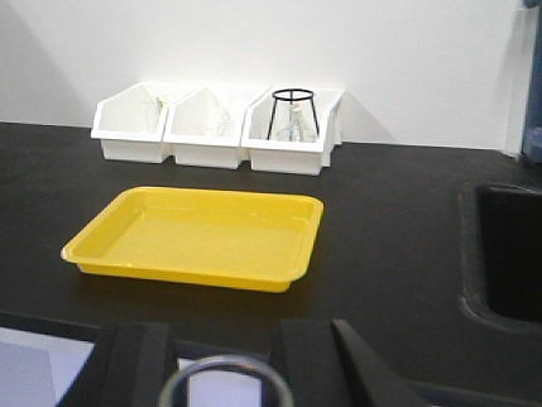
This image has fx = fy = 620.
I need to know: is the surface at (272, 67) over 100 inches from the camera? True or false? false
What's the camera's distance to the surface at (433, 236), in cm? 92.5 centimeters
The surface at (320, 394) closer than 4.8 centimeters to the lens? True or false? false
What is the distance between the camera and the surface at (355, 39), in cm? 126.2 centimeters
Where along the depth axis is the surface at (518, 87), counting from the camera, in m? 1.218 meters
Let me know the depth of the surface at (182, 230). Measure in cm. 95.6 centimeters
